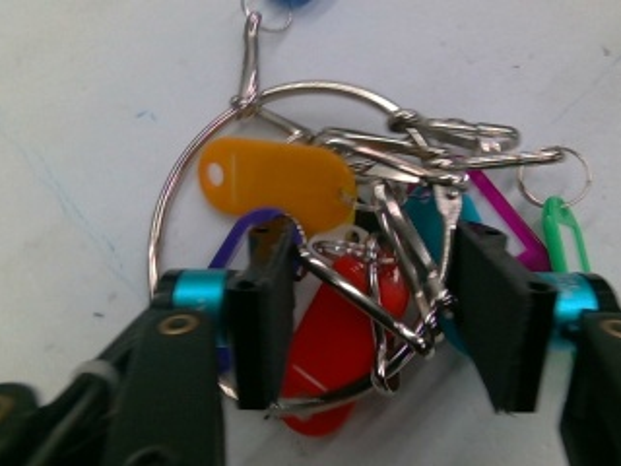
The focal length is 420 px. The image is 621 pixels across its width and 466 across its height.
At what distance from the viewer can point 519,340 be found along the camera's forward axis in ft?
0.22

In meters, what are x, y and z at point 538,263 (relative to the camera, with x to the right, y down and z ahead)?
(0.059, 0.008, 0.105)

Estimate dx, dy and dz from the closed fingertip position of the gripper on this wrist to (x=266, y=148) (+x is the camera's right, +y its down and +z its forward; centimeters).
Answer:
(-2.7, -3.0, 0.1)

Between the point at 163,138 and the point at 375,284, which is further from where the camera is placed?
the point at 163,138

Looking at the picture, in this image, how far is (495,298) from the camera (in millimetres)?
72

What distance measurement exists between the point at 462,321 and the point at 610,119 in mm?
88

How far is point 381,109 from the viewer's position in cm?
13.1

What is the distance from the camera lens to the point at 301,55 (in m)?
0.14

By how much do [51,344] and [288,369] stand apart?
2.83 inches

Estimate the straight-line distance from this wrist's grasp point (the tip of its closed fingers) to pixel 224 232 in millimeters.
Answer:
44

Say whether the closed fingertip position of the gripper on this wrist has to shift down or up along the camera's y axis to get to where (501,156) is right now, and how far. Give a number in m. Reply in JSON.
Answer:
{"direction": "up", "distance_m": 0.028}

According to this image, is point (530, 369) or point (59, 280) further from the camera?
point (59, 280)

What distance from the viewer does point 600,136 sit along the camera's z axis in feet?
0.40

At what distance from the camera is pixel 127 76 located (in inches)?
5.68

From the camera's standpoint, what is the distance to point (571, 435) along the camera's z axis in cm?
6.6

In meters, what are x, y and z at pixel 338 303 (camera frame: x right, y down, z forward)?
(0.007, 0.017, 0.101)

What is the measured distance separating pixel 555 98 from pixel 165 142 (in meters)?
0.12

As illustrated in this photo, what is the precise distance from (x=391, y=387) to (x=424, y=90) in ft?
0.29

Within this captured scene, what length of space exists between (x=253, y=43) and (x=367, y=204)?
0.07m

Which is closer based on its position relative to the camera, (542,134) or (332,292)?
(332,292)

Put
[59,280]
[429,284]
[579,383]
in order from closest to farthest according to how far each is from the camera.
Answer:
[579,383]
[429,284]
[59,280]

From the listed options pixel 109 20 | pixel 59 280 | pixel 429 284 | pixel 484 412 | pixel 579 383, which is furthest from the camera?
pixel 109 20

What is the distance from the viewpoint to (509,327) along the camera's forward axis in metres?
0.07

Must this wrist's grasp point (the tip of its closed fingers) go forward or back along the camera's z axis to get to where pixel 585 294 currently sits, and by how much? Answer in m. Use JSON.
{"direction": "back", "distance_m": 0.041}

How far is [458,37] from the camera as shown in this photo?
0.14 meters

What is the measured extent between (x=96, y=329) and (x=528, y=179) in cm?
13.2

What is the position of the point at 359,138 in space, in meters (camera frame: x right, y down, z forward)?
(0.013, -0.025, 0.113)
